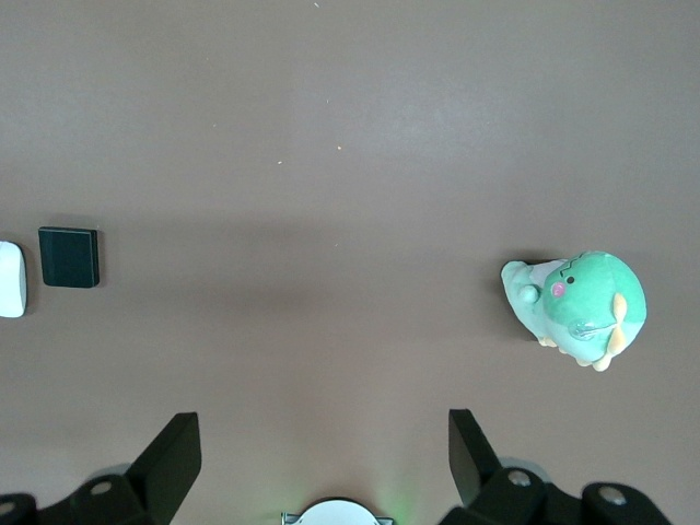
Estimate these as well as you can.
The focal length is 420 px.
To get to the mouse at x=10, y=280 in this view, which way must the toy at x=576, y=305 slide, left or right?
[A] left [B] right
A
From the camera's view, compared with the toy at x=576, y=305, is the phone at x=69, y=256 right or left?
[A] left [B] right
A
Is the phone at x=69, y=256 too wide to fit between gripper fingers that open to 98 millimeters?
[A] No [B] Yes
A
